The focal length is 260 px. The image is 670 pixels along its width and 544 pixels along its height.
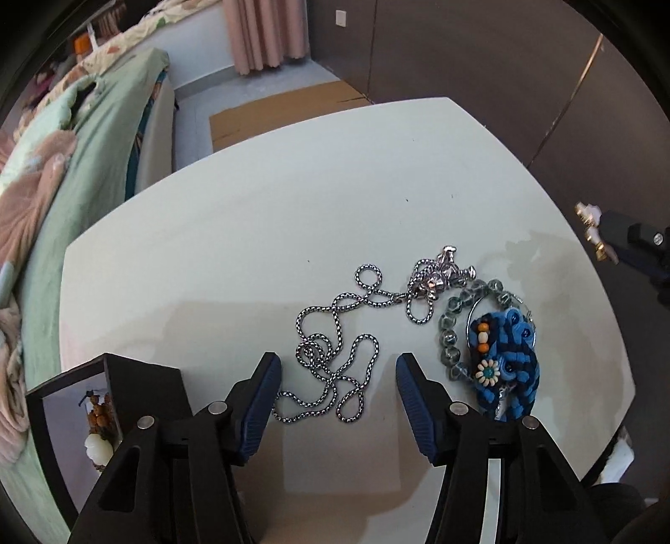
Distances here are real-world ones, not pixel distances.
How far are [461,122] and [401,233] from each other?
0.16m

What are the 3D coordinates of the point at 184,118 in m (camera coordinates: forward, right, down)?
(0.900, -0.761, -0.860)

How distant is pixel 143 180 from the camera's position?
0.41 metres

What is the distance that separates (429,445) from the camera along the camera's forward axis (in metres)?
0.07

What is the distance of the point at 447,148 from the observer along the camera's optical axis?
175mm

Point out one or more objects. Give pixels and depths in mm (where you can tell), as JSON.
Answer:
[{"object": "bench", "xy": [294, 200], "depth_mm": 155}, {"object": "silver chain", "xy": [335, 368]}]

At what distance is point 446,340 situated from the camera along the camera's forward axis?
124 millimetres

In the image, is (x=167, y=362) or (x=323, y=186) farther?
(x=323, y=186)

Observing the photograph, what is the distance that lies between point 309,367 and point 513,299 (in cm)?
12.6

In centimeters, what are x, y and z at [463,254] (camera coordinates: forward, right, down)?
(14.3, 7.7, -2.2)

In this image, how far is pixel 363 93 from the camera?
0.88 metres

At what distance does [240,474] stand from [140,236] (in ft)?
0.56

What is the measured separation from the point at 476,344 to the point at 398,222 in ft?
0.28

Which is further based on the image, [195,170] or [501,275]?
[195,170]

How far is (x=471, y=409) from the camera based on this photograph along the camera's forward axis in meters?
0.07

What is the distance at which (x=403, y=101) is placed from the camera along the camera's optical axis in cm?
19.8

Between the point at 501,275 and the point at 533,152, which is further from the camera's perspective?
the point at 533,152

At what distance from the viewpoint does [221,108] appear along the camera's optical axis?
0.90 metres
